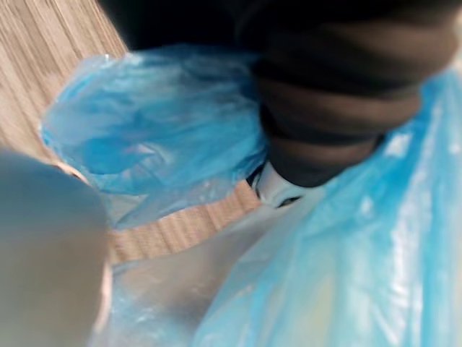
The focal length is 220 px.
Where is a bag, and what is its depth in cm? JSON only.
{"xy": [157, 126], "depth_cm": 6.6}
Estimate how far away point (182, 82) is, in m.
0.062
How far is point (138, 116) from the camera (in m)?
0.066
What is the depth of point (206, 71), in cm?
6.3
